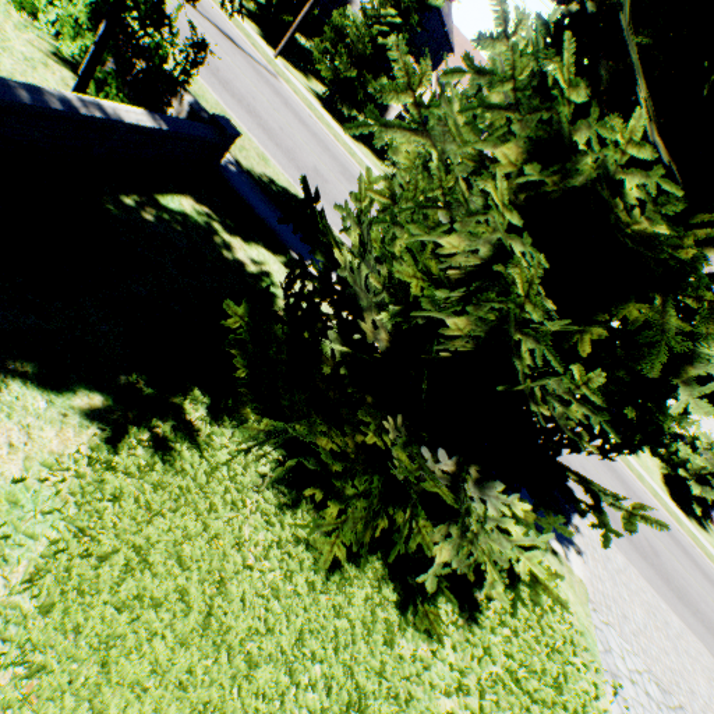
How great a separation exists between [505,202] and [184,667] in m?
3.71

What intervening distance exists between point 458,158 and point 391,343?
166cm

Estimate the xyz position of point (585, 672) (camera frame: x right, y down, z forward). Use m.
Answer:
(3.44, 4.81, 7.09)

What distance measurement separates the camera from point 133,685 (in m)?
2.77

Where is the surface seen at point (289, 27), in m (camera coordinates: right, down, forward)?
(-3.47, -16.54, 22.17)

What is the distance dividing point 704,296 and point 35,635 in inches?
169

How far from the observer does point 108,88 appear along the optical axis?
6.41m

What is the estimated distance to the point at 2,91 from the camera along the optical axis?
161 inches

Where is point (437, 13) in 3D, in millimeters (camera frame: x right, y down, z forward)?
(5886, -25866, 34094)

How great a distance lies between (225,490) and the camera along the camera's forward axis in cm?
416

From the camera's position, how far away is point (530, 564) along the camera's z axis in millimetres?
3697

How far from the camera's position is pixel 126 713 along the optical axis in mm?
2658

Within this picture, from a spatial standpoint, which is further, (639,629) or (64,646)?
(639,629)

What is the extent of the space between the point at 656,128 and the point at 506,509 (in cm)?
301

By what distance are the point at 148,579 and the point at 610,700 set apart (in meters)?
7.62

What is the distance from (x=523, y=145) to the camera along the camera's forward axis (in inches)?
121

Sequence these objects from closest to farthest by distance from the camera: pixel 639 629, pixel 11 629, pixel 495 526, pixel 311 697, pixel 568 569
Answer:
pixel 11 629 → pixel 311 697 → pixel 495 526 → pixel 568 569 → pixel 639 629

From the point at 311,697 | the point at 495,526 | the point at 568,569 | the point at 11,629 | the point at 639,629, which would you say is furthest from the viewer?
the point at 639,629

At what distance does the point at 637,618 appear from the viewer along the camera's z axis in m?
10.1

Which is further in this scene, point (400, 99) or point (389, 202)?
point (389, 202)

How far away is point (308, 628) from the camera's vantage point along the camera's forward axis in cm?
398

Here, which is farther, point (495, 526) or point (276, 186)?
point (276, 186)

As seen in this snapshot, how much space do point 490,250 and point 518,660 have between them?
5.40 m
